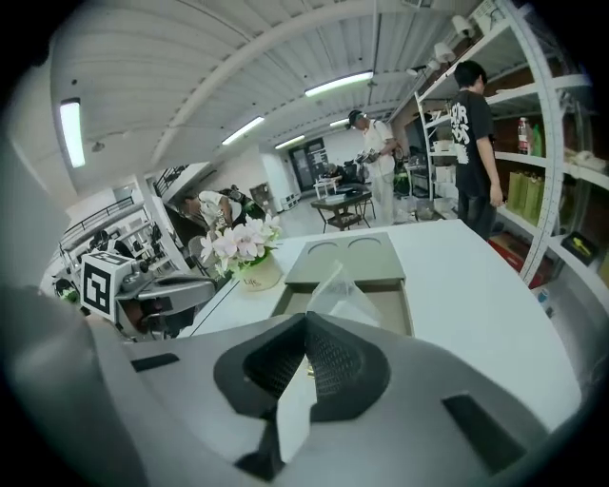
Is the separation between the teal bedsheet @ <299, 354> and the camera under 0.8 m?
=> No teal bedsheet in view.
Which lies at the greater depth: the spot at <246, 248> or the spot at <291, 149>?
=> The spot at <291, 149>.
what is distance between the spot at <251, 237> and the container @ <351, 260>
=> Approx. 0.23 m.
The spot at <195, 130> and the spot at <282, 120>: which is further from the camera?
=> The spot at <282, 120>.
